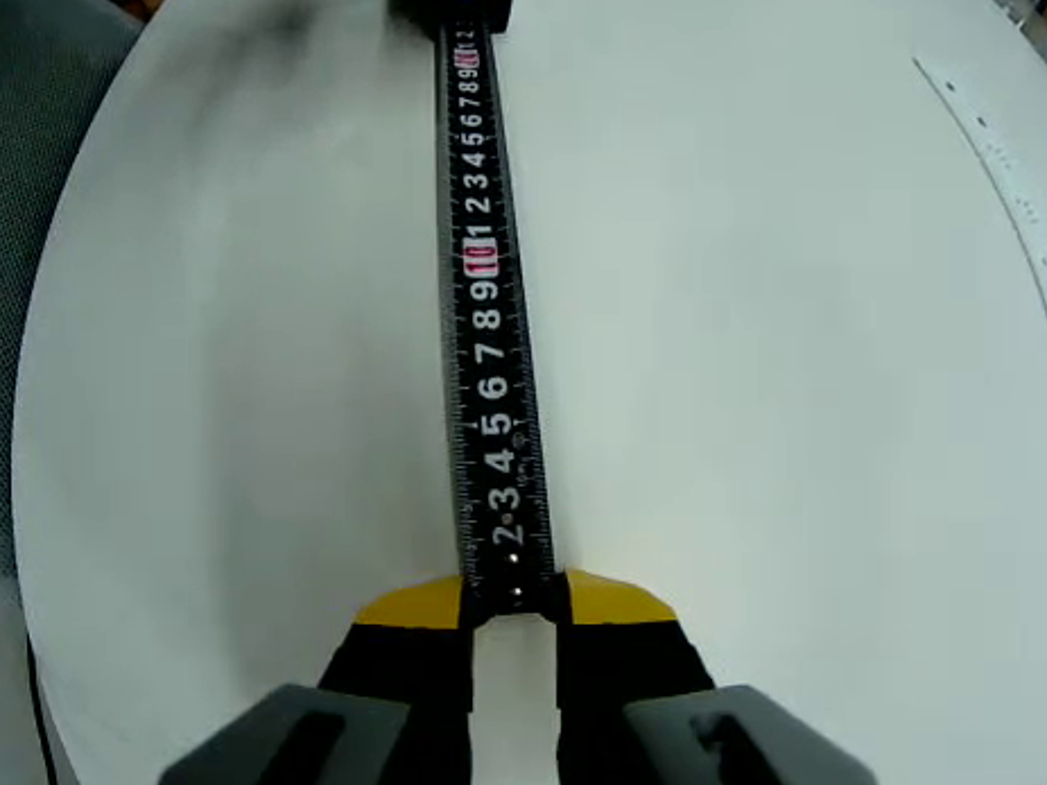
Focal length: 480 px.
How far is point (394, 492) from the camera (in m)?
0.134
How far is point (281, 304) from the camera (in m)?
0.154
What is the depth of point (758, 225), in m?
0.159
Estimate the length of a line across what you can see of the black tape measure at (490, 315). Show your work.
Physical size ≈ 2.2 cm
Endpoints: (445, 320), (526, 312)
Apparent size = √((526 - 445)² + (320 - 312)²) = 81 px
